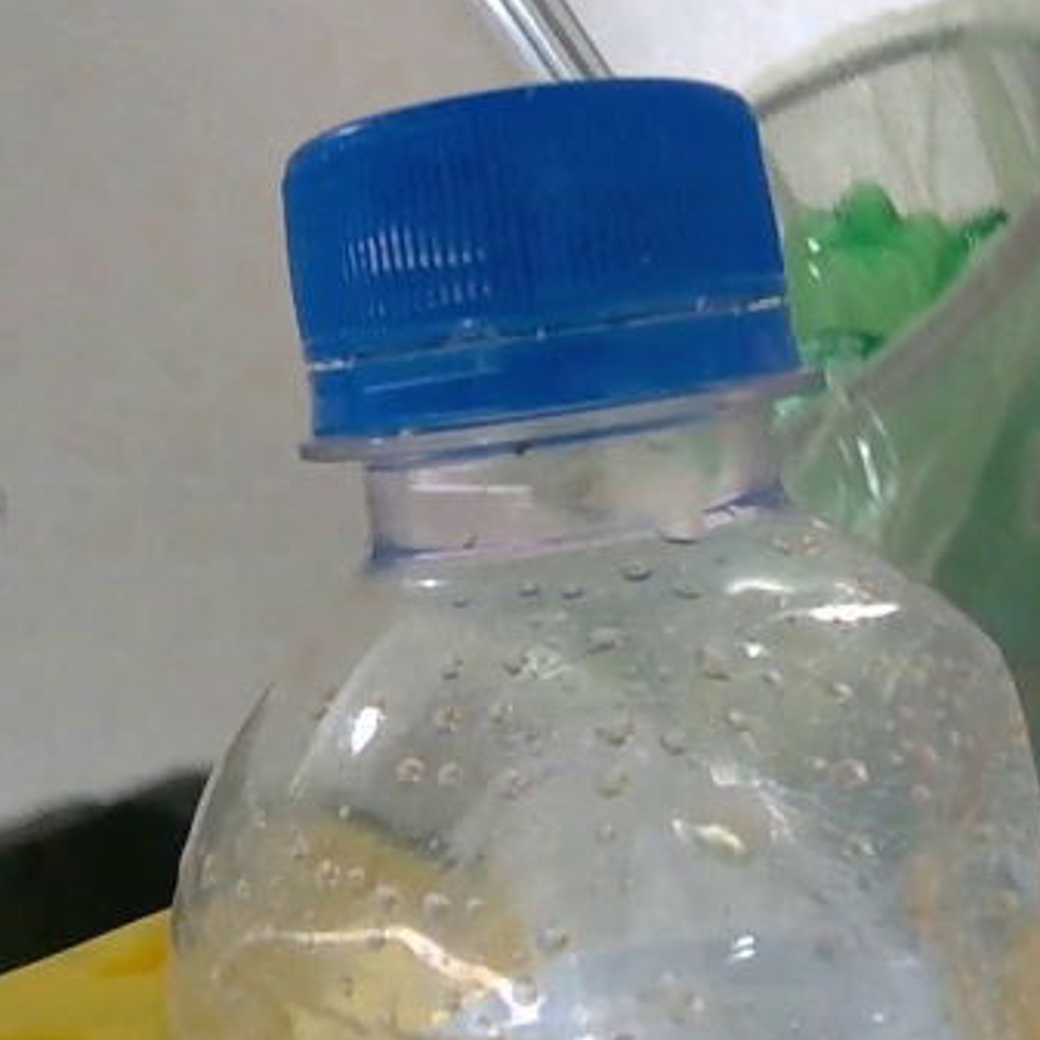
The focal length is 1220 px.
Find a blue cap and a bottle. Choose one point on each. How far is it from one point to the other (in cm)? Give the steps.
Blue cap: pixel (507, 254), depth ≈ 6.9 cm
Bottle: pixel (618, 893), depth ≈ 5.9 cm
Gap in the image plane ≈ 3.4 cm
Depth gap = 6.9 - 5.9 = 1.0 cm
Total distance = √(gap in the image plane² + depth gap²) = √(3.4² + 1.0²) = 3.5 cm
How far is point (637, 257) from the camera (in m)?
0.069
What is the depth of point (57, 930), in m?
0.176
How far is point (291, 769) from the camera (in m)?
0.067
